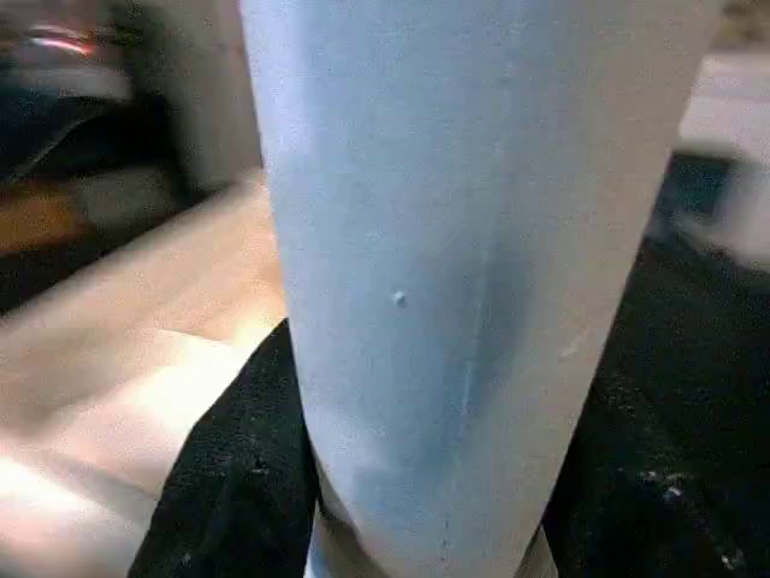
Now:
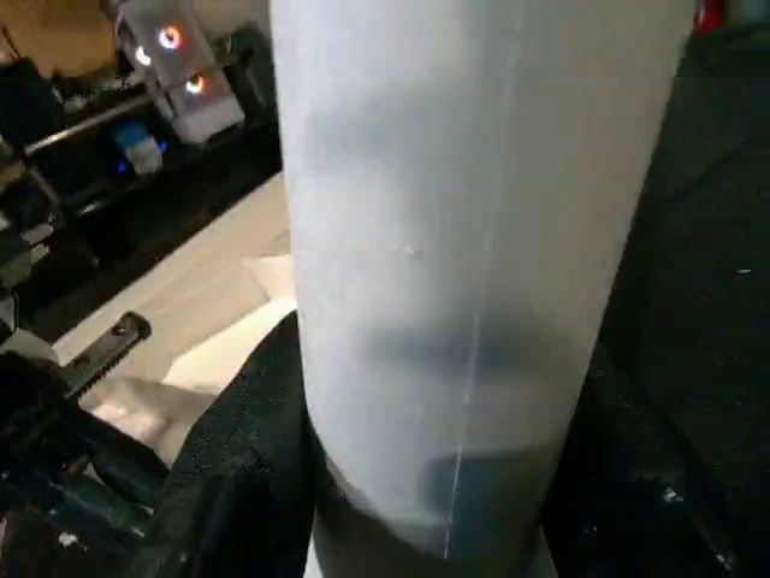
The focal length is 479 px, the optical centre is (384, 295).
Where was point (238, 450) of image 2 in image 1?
on the gripper
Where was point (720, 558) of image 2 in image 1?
on the gripper
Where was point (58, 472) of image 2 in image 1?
out of view
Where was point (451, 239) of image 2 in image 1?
out of view
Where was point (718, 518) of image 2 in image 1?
on the gripper
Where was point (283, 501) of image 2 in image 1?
on the gripper
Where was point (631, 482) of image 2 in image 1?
on the gripper
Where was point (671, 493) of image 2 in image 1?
on the gripper
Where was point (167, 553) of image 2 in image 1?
on the gripper
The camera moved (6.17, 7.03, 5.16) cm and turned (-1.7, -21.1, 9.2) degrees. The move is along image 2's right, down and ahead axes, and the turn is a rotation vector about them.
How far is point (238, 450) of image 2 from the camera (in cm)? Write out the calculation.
In image 1: it moves with the camera, so can't triangulate
Estimated depth ~ 6.5 cm
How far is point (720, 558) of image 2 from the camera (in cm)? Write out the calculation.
In image 1: it moves with the camera, so can't triangulate
Estimated depth ~ 5.3 cm
